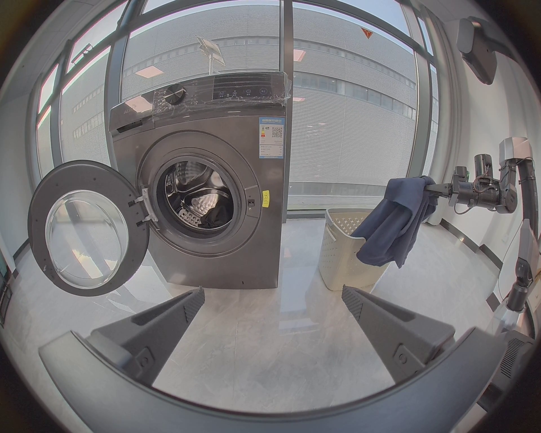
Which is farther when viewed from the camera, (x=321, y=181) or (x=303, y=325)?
(x=321, y=181)

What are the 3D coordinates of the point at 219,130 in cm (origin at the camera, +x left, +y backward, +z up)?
(13.5, -34.5, 22.7)

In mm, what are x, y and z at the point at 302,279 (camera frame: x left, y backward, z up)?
(-173, -737, -339)

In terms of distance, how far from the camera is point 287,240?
104.6 centimetres

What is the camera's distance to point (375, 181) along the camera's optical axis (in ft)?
4.247

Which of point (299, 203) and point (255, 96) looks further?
point (299, 203)

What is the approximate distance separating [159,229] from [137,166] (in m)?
0.253

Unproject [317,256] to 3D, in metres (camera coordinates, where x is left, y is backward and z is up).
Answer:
(-0.301, -0.889, -0.258)

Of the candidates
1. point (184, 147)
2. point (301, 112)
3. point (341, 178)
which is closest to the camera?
point (184, 147)

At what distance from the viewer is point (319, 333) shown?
481 mm

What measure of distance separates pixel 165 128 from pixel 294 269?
2.800 ft

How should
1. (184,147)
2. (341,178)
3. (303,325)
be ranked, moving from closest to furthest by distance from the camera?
(184,147), (303,325), (341,178)

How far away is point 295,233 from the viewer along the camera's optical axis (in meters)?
1.121

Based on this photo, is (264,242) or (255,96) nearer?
(255,96)

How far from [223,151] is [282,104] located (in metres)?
0.202

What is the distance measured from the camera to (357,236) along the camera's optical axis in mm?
497

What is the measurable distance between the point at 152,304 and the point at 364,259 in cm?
96.7

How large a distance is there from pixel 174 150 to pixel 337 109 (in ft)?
3.993

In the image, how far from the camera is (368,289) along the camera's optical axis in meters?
0.643

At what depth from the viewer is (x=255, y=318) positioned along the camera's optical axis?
0.551 m

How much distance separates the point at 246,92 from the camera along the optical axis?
11.68 inches

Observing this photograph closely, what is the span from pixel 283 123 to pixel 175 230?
1.698 ft

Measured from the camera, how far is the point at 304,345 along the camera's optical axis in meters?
0.441
